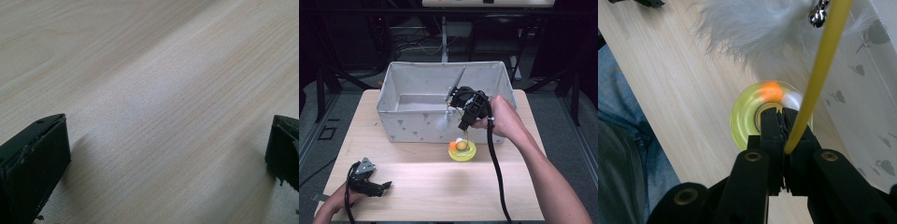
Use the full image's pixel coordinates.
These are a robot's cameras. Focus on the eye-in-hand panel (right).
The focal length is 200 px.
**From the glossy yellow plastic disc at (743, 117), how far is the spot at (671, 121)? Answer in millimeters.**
About 217 mm

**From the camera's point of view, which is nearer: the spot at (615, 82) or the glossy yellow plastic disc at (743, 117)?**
The glossy yellow plastic disc at (743, 117)

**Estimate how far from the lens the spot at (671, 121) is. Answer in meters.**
About 0.35 m

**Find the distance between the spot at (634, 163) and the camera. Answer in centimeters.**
About 36 cm

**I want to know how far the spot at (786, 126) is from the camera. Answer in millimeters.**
About 102 mm

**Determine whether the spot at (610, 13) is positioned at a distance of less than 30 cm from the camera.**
No

